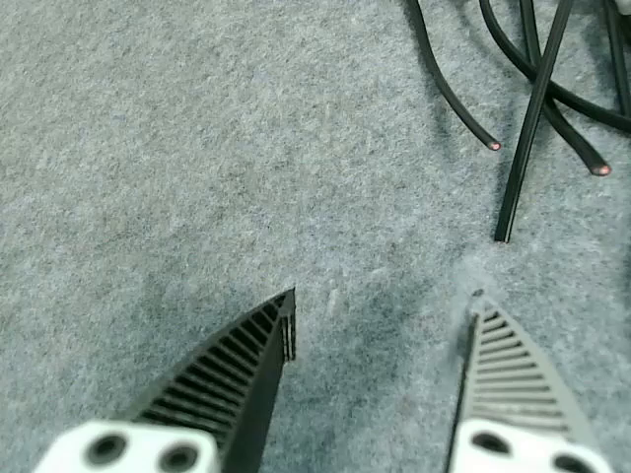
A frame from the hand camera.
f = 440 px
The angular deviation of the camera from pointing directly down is 30°.
